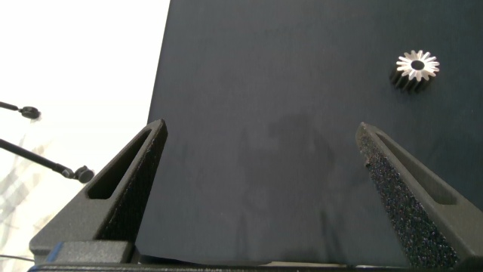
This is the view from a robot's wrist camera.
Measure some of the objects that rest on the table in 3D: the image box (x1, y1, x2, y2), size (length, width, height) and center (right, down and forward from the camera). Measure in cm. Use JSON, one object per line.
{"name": "silver metal gear", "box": [390, 50, 439, 91], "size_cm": [4.9, 4.8, 3.2], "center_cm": [24.0, -8.7, 33.9]}

